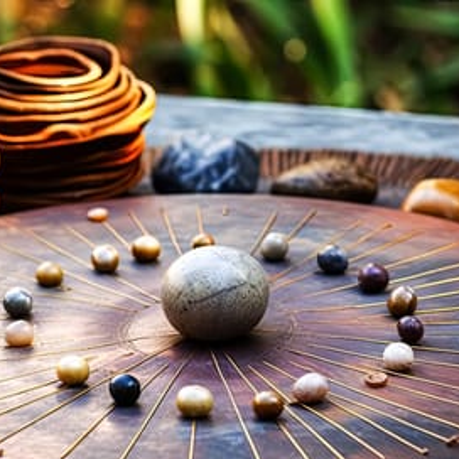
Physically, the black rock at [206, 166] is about 5.1 cm in length.
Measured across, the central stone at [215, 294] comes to 3.9 cm.
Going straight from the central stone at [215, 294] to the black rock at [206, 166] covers 21.0 cm.
